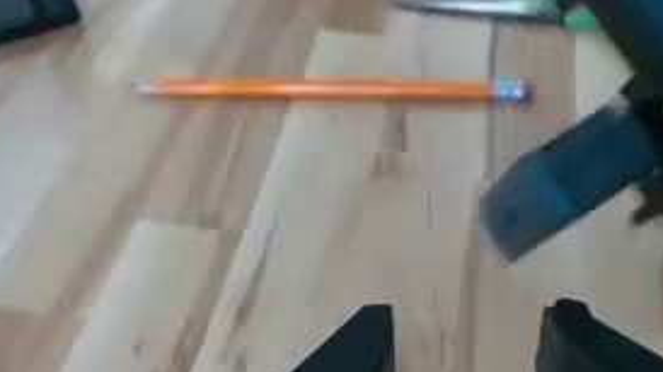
**Question:** What's the camera's distance to the spot at pixel (22, 315)?
**Answer:** That's 28.8 centimeters.

**Question:** At what distance from the camera does the spot at pixel (153, 143) appear?
**Answer:** Depth: 35.1 centimeters.

**Question:** How far is it from the spot at pixel (281, 80) over to the spot at pixel (124, 179)?
**Answer:** 8.7 centimeters or so.

**Question:** Compute the norm of the vector from the spot at pixel (221, 281) to the spot at pixel (264, 194).
**Answer:** That's roughly 4.7 centimeters.

